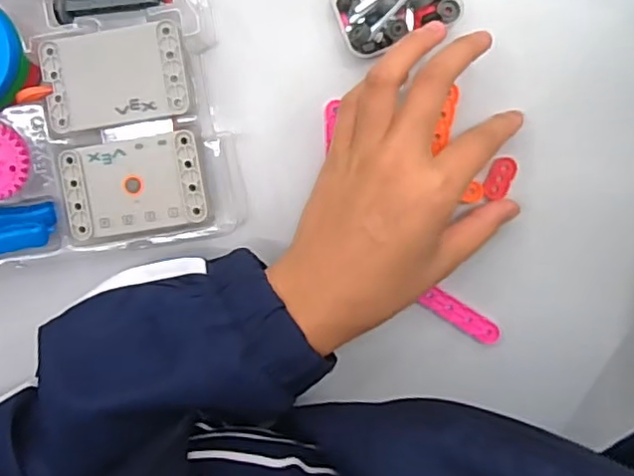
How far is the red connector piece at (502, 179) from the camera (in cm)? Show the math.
Endpoints: (509, 156), (489, 201)
Physical size: about 2.7 cm
Size in pixels = sqrt((509 - 489)^2 + (201 - 156)^2) = 49 px
Focal length: about 600 px
Depth = focal length * physical size / size in pixels = 600 * 2.7 / 49 = 33.1 cm
